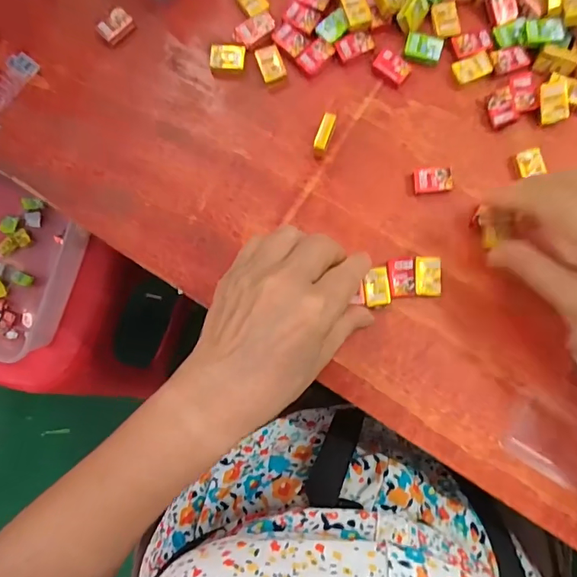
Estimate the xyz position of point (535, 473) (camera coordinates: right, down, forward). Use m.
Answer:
(0.159, 0.119, 0.280)

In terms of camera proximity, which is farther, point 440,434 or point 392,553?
point 440,434

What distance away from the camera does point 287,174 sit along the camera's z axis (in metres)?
0.317

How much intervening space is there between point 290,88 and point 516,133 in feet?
0.537

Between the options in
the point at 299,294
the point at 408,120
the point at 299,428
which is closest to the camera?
the point at 299,294

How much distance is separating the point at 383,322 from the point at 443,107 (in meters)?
0.161

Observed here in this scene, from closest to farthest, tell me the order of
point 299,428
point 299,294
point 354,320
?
point 299,294 → point 354,320 → point 299,428

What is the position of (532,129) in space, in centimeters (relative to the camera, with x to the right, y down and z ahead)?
(17.2, -11.1, 31.2)

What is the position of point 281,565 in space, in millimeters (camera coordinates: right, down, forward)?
(-3, 138, 218)

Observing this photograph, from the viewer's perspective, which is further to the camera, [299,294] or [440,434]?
[440,434]

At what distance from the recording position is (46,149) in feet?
1.084

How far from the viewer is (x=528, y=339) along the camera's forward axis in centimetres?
29.2

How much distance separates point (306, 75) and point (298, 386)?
221 mm

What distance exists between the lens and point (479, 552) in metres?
0.307

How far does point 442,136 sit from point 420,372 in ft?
0.549

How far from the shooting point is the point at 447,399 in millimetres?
291

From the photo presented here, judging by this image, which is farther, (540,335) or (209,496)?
(209,496)

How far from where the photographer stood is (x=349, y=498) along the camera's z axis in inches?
12.56

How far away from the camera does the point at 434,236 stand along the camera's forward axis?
307 mm

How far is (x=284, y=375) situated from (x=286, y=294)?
1.67 inches

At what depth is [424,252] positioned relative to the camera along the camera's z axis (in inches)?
12.02

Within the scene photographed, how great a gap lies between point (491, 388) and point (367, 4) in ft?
0.914

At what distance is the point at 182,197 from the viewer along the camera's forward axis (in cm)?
32.1
